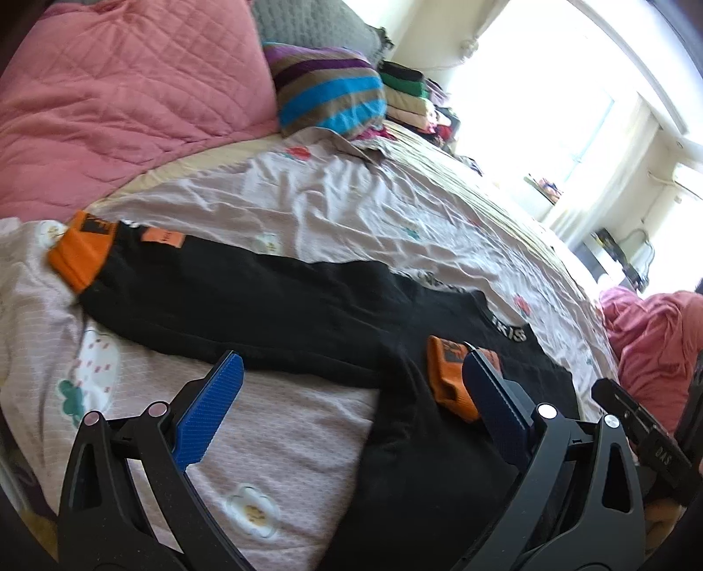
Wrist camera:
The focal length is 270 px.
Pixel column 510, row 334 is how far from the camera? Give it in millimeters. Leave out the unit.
364

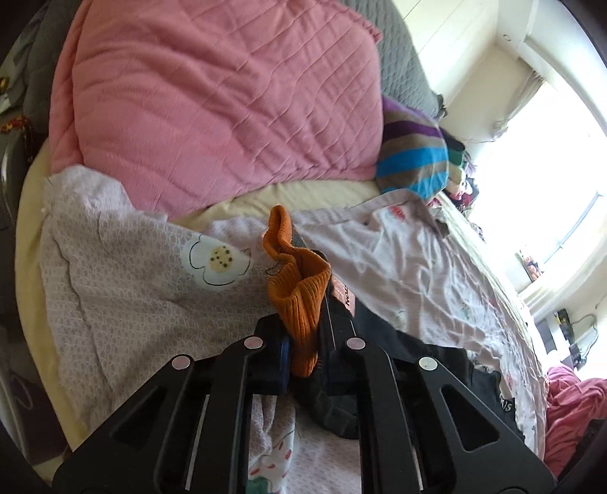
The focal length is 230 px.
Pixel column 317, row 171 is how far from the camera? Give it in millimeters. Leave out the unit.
406

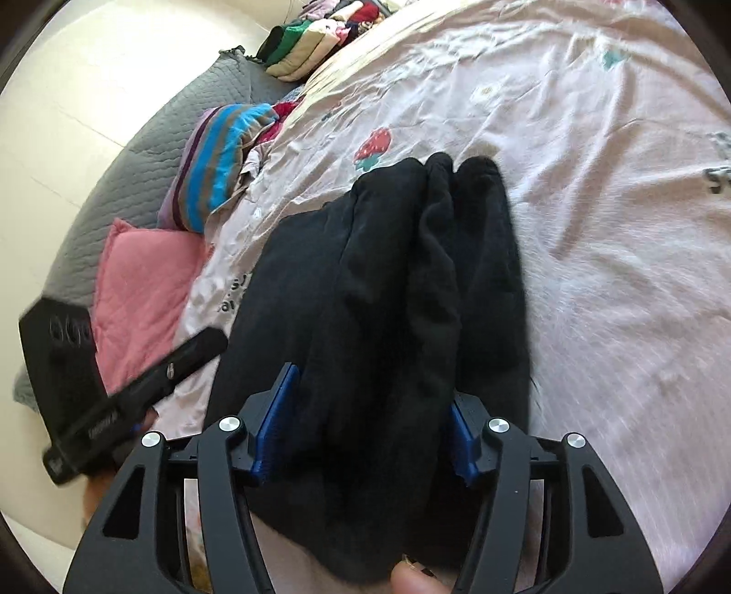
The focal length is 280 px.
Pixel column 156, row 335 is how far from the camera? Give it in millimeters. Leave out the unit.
641

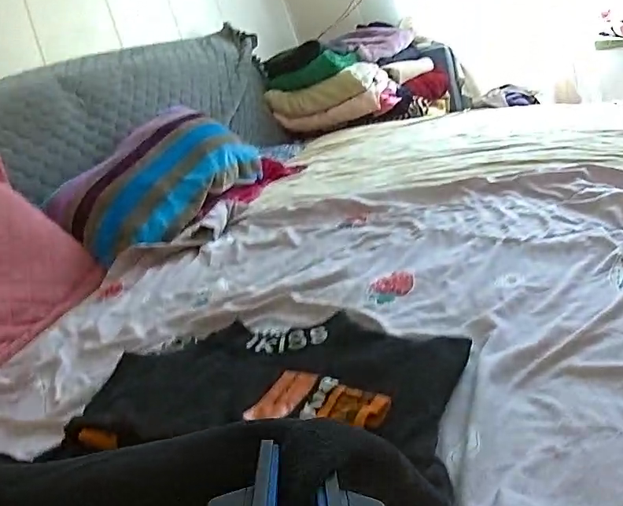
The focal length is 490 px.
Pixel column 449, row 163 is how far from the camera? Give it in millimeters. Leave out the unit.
1094

